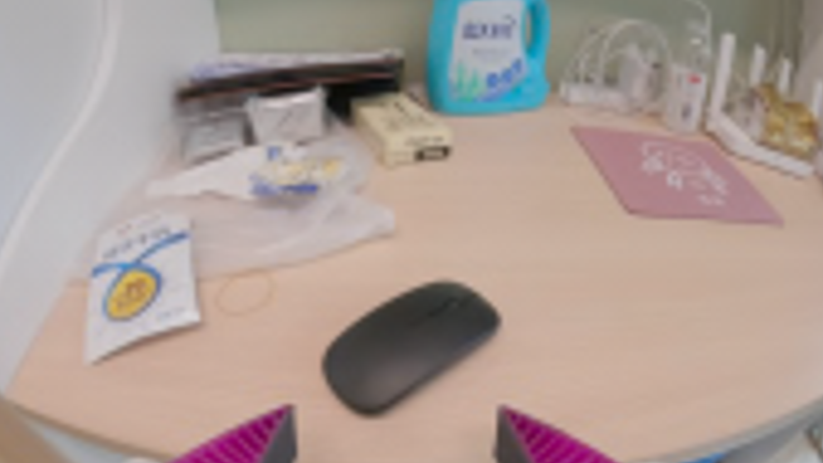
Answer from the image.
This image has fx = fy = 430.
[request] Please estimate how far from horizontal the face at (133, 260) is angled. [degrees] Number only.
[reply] 4
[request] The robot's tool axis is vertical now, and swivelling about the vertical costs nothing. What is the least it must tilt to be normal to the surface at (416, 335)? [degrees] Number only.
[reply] 7
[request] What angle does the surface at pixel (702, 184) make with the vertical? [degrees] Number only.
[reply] 90
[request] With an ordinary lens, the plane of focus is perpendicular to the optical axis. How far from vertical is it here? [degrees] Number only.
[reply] 37
